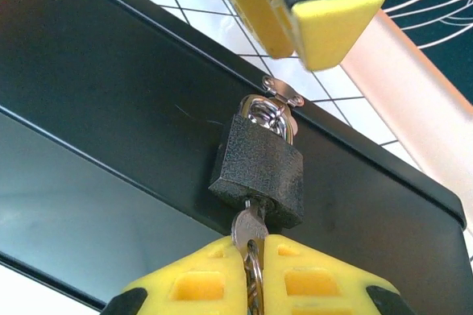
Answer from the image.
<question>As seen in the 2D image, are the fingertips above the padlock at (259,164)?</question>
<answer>No.</answer>
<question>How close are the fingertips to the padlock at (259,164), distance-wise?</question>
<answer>2.8 centimeters.</answer>
